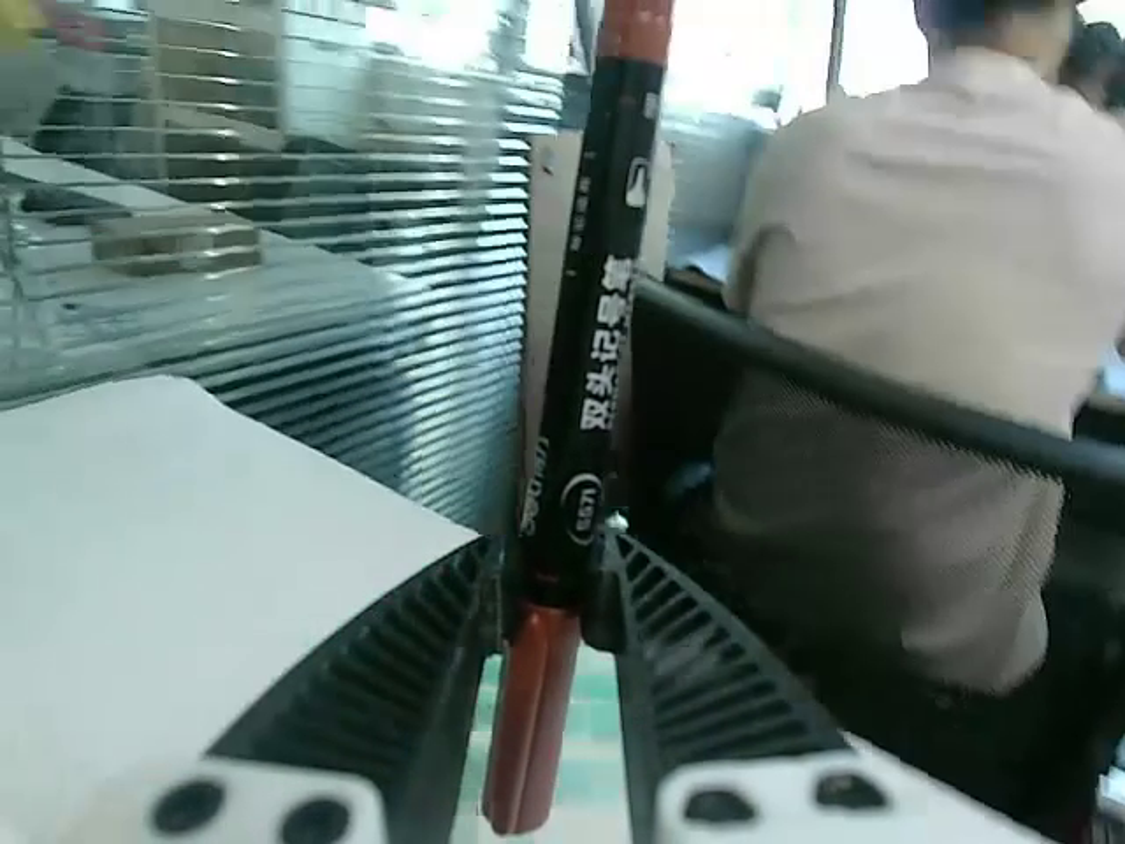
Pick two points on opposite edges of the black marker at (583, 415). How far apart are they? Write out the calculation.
Actual size ≈ 1.1 cm
Opposite edges: (544, 410), (612, 420)
Size in pixels = √((612 − 544)² + (420 − 410)²) = 69 px
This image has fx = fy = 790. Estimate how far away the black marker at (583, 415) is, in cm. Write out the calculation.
Depth = focal length × actual size ÷ size in pixels = 790 × 1.1 ÷ 69 = 12.6 cm
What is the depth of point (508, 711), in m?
0.133
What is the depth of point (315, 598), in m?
0.532
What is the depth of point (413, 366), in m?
1.144
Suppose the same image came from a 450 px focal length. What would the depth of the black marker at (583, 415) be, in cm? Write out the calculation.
Depth = focal length × actual size ÷ size in pixels = 450 × 1.1 ÷ 69 = 7.2 cm
